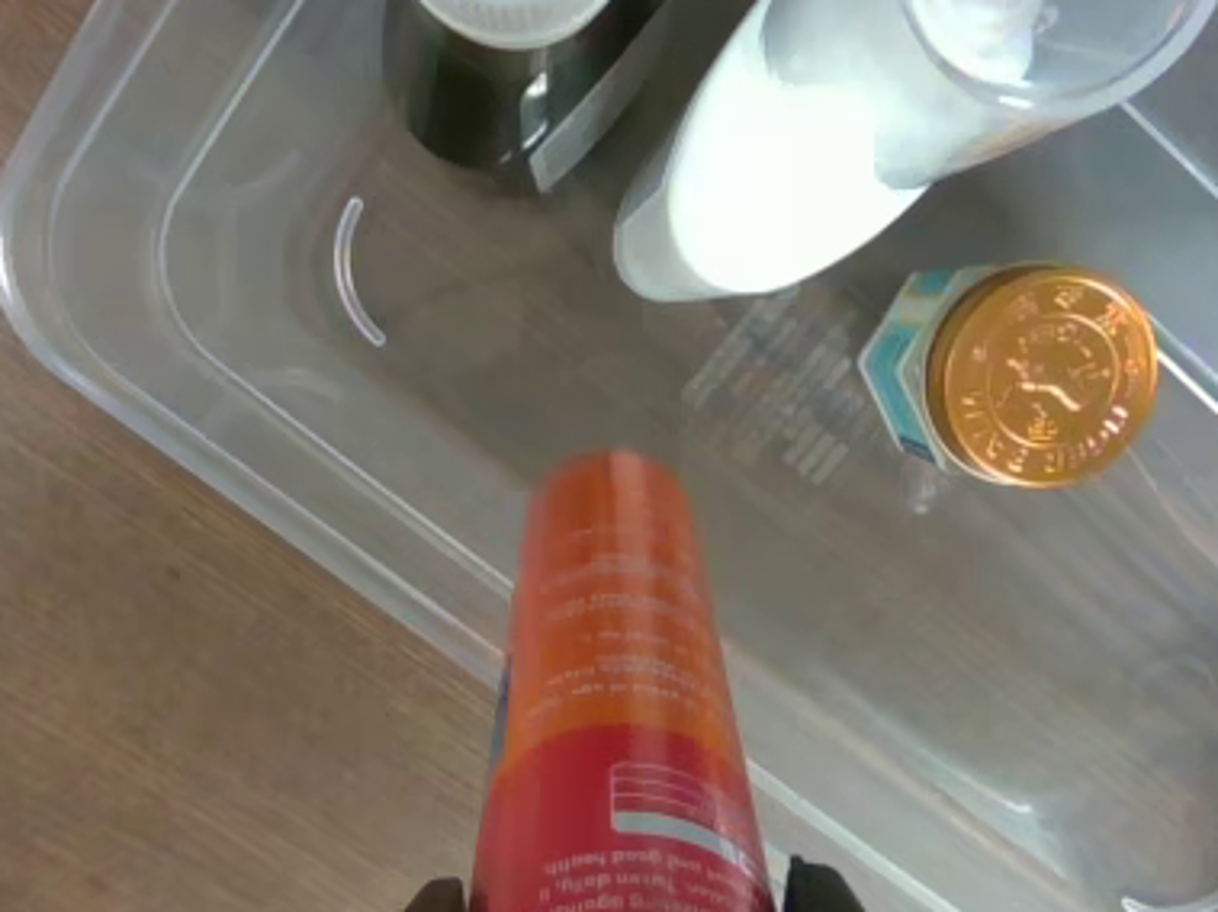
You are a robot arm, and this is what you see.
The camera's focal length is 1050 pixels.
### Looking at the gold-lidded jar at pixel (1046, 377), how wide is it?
around 0.042 m

